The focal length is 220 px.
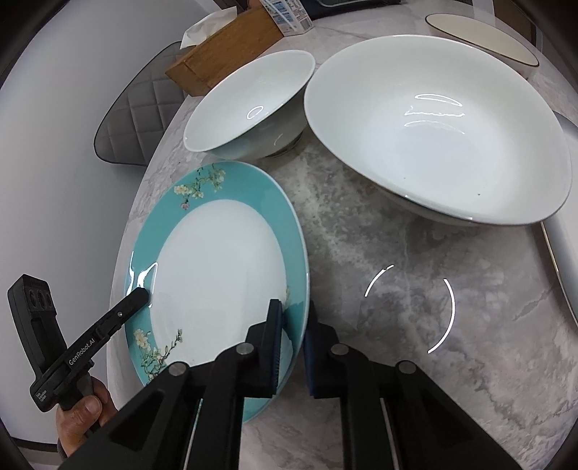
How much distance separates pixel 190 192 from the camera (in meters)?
0.185

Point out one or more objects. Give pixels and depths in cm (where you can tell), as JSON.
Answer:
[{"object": "large white bowl", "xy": [433, 137], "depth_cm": 12.3}, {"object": "small white bowl", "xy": [249, 101], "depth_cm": 17.7}, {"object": "white plate", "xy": [563, 253]}]

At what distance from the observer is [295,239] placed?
4.52 inches

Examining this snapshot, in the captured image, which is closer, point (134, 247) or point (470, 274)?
point (470, 274)

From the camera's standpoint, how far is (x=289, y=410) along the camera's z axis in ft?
0.394

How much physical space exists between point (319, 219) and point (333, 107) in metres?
0.074

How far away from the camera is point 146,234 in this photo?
198 millimetres

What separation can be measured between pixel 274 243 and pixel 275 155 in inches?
3.33

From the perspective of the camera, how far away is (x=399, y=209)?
0.124m

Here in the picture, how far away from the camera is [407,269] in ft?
0.373

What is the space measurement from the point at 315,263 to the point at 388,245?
0.153 feet

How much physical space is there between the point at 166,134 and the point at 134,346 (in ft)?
1.214

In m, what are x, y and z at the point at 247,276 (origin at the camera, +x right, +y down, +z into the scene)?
(-0.029, 0.018, 0.154)

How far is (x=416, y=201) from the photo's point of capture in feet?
0.212

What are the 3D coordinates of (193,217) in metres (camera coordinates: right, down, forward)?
(-0.089, -0.031, 0.190)

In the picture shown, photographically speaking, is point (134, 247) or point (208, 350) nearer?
point (208, 350)

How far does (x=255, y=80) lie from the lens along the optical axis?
6.41 inches

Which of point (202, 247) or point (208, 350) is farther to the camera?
point (202, 247)
